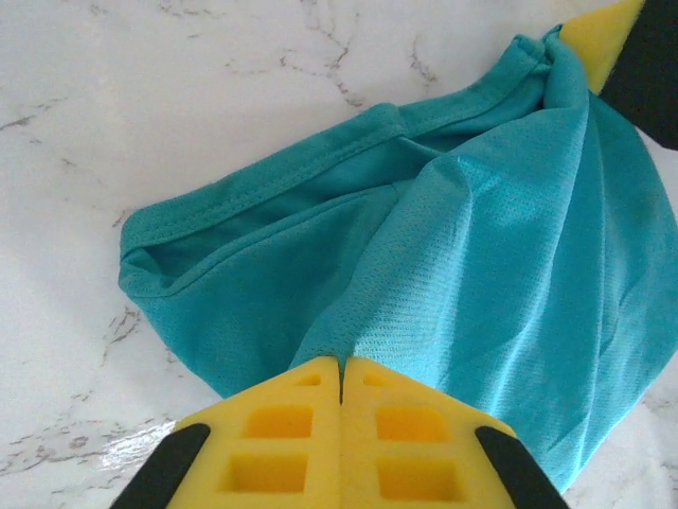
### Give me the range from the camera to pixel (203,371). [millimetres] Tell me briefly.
Along the camera's viewing axis, pixel (203,371) is 141 mm out.

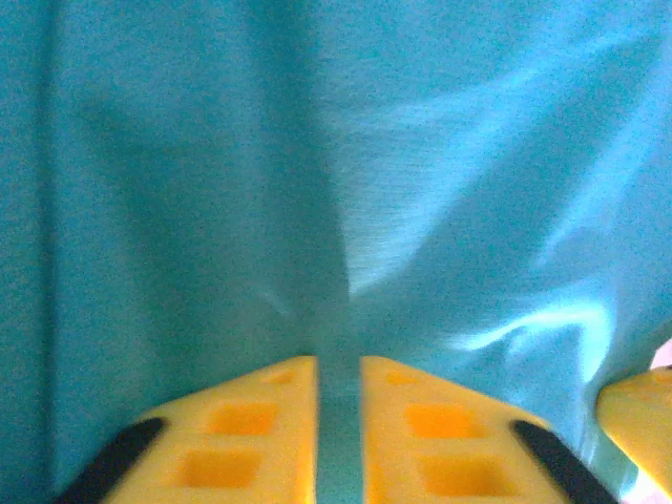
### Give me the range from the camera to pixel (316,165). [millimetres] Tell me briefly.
Along the camera's viewing axis, pixel (316,165) is 87 mm out.

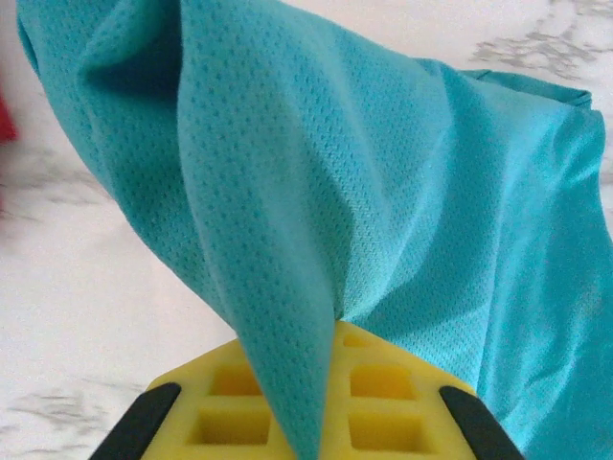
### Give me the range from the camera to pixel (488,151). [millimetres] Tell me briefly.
Along the camera's viewing axis, pixel (488,151) is 156 mm out.

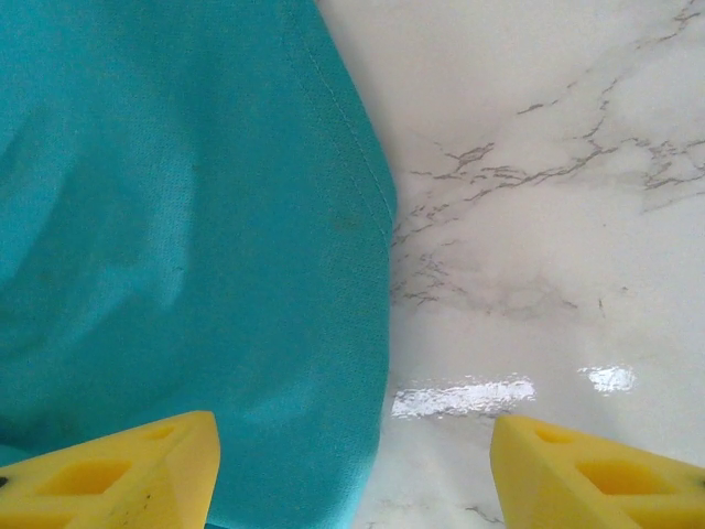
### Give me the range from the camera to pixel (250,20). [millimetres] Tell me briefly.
Along the camera's viewing axis, pixel (250,20) is 177 mm out.

